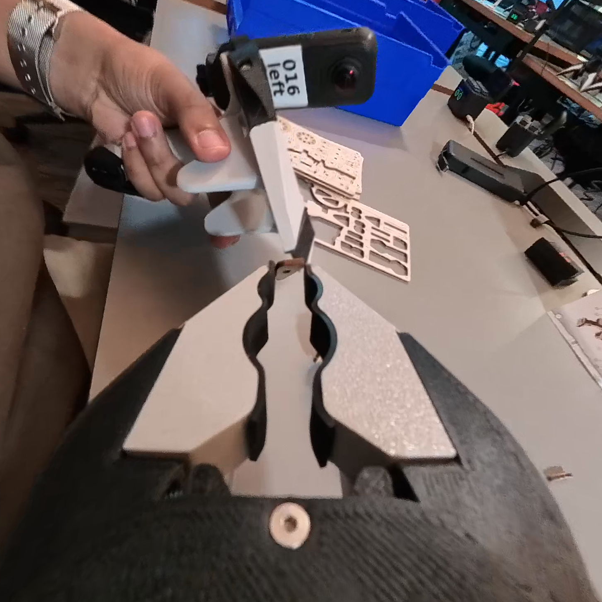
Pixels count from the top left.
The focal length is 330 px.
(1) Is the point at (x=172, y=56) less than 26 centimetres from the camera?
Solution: no
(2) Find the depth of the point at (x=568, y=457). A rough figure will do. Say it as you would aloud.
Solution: twenty-six centimetres
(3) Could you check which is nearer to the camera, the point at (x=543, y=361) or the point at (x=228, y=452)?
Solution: the point at (x=228, y=452)
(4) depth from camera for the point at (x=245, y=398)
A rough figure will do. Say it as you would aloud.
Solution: seven centimetres
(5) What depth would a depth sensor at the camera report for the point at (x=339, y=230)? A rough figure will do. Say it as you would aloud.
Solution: thirty-three centimetres
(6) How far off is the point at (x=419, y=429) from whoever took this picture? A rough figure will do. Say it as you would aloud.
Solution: seven centimetres
